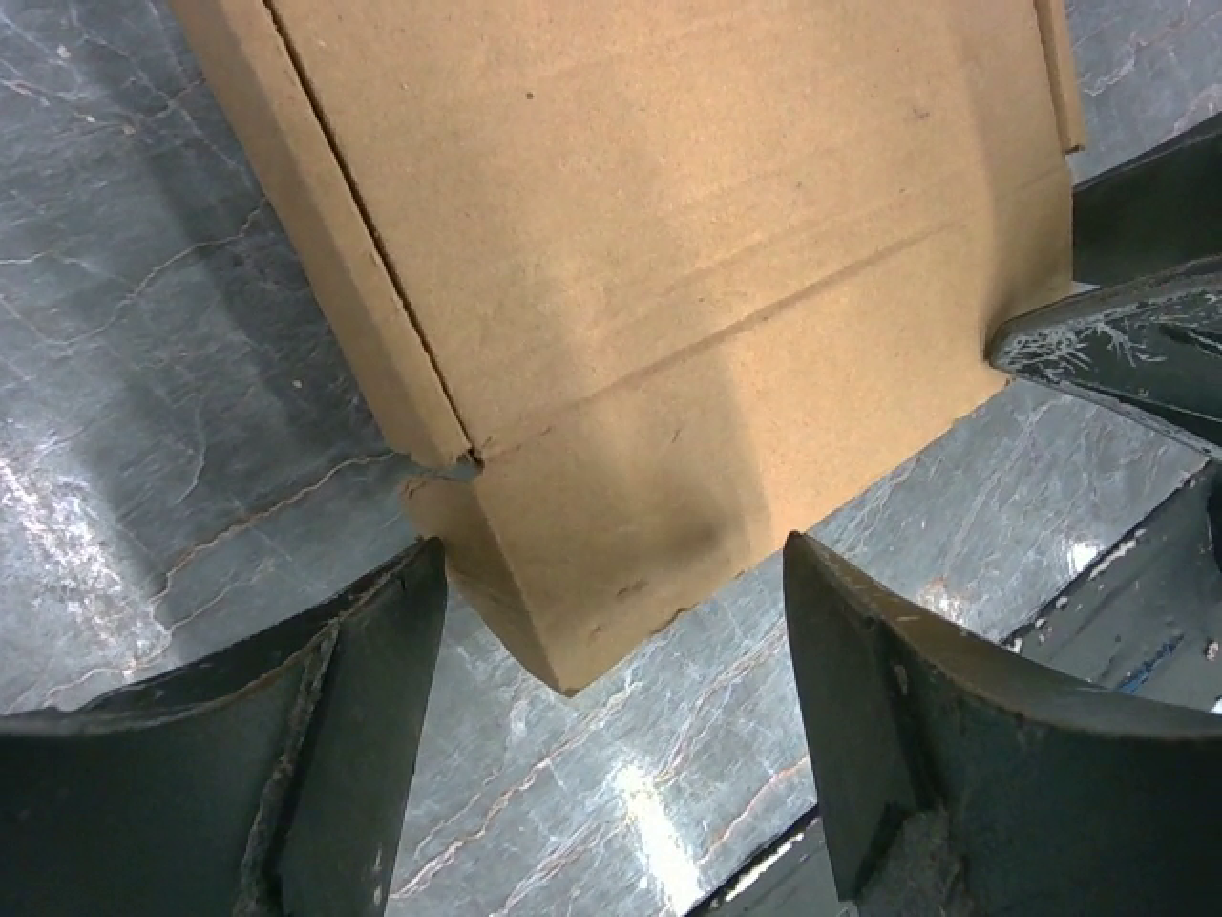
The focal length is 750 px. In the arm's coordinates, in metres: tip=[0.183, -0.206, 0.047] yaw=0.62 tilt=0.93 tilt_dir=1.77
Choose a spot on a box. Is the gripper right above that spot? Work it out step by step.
Box: pixel (631, 344)
Going straight down, the gripper lands at: (611, 558)
Offset right in the image ~ -0.005 m, ignoring height (the point only appears right of the landing spot because of the viewpoint)
Offset up in the image ~ 0.040 m
Image right, in the arm's axes = (cos(yaw), sin(yaw)) = (cos(0.62), sin(0.62)) = (0.814, 0.581)
Image up, in the arm's axes = (-sin(yaw), cos(yaw)) = (-0.581, 0.814)
Move = offset right * image right + offset up * image up = -0.005 * (0.814, 0.581) + 0.040 * (-0.581, 0.814) = (-0.027, 0.030) m
New position = tip + move = (0.183, -0.206) + (-0.027, 0.030) = (0.156, -0.176) m
Length of the move = sqrt((-0.027)**2 + 0.030**2) = 0.040 m
Lined up (within 0.02 m)? 0.040 >= 0.02, so no
